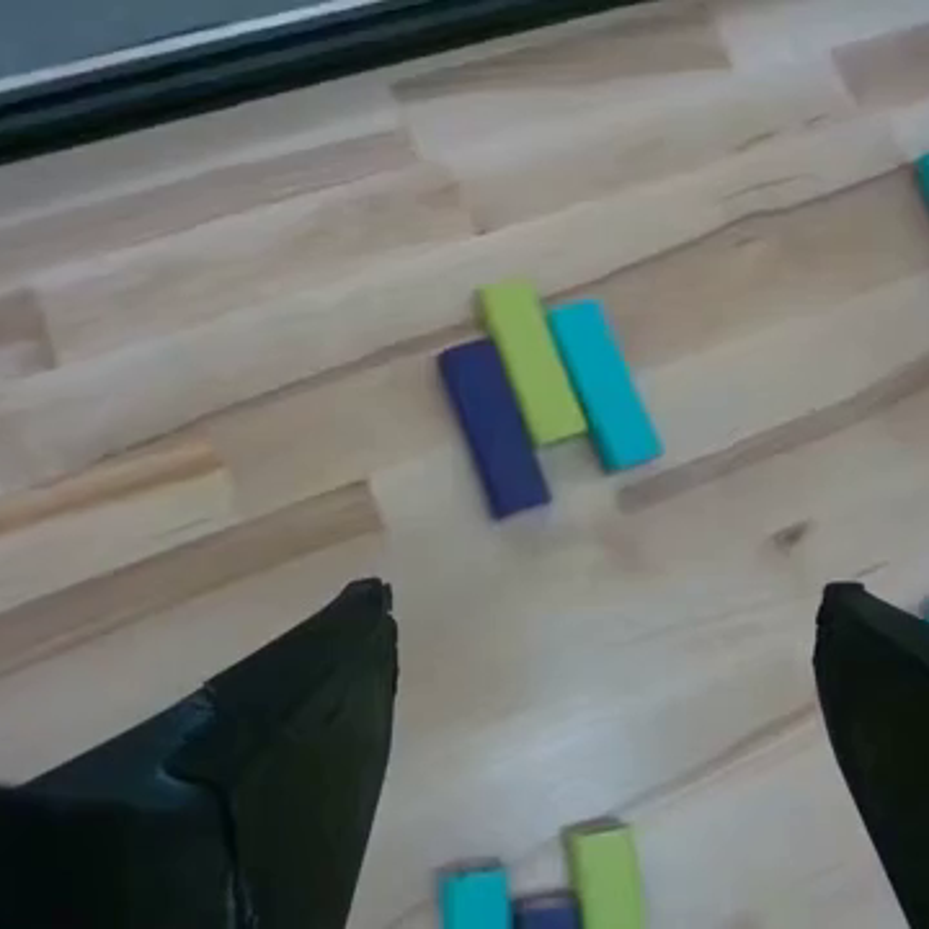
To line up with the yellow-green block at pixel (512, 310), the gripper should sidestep left.
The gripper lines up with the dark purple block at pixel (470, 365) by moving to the left.
